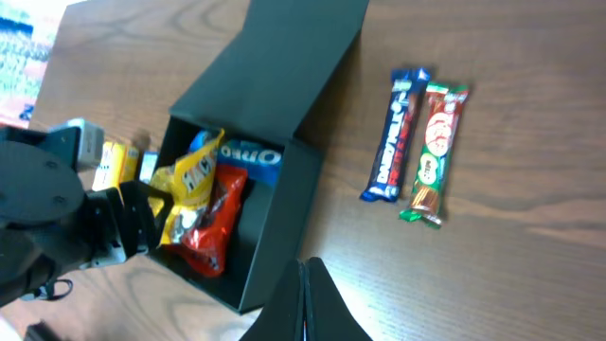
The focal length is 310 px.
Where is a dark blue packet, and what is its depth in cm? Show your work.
Position in the image: (409, 79)
Opposite edges: (379, 199), (412, 69)
Span in the image = √((412 − 379)² + (199 − 69)²) = 134 px
Physical span ≈ 14.0 cm
Depth = focal length × physical span / span in the image = 310 × 14.0 / 134 = 32.4 cm
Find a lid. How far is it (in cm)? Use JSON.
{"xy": [253, 94], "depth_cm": 36.2}
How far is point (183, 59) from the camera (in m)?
0.543
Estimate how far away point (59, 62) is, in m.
0.807
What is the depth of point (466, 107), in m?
0.304
